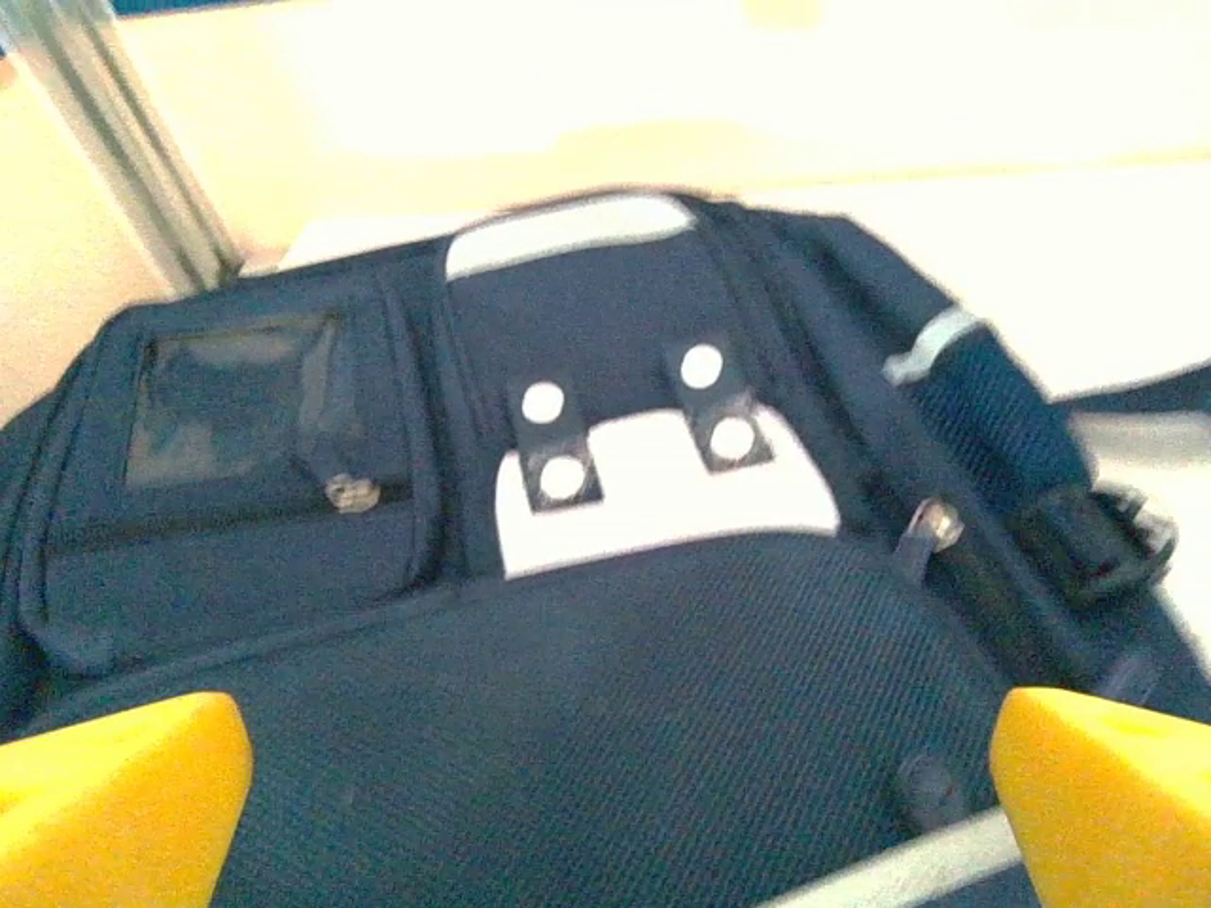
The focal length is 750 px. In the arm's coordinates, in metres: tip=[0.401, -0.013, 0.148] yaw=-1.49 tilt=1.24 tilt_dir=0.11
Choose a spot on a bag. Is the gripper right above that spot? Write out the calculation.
Bag: at (625, 646)
Going straight down, the gripper lands at: (655, 900)
Gap right in the picture ≈ -0.004 m
Gap up in the picture ≈ 0.058 m
Picture right, in the arm's axes = (cos(yaw), sin(yaw)) = (cos(-1.49), sin(-1.49)) = (0.081, -0.997)
Picture up, in the arm's axes = (-sin(yaw), cos(yaw)) = (0.997, 0.081)
Move = gap right × picture right + gap up × picture up = -0.004 × (0.081, -0.997) + 0.058 × (0.997, 0.081) = (0.058, 0.009) m
Goal = tip + move = (0.401, -0.013) + (0.058, 0.009) = (0.459, -0.004) m
Length of the move = √(0.058² + 0.009²) = 0.059 m
Lined up (within 0.02 m)? 0.059 ≥ 0.02, so no
